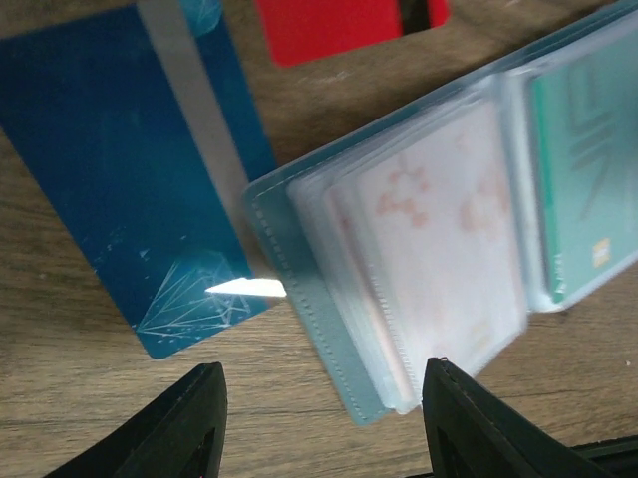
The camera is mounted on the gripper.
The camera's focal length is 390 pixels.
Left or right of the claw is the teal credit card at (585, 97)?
Right.
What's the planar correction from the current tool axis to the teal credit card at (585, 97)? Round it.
Right: 8 centimeters, then up: 6 centimeters.
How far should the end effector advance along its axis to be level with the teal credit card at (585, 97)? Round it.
6 centimeters.
